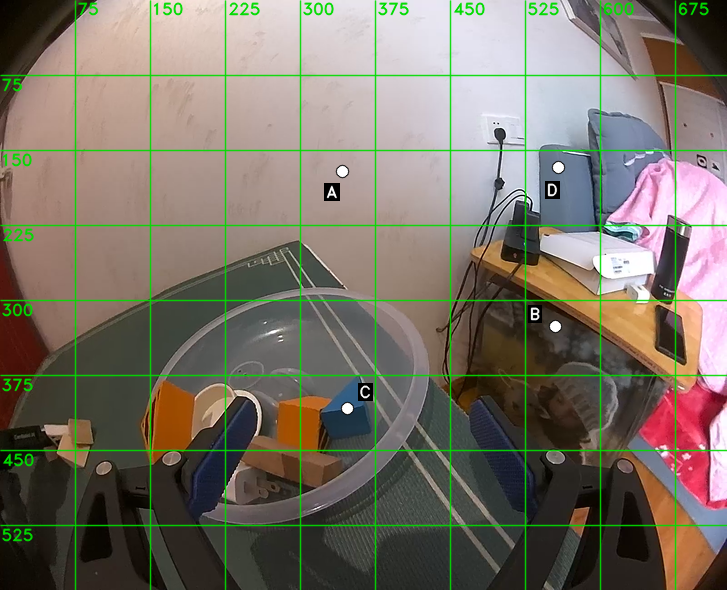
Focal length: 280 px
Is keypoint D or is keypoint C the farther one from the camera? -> keypoint D
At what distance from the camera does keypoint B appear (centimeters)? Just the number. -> 51.2
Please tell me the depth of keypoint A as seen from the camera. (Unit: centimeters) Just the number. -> 52.2
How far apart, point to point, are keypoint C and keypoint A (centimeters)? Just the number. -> 51.3
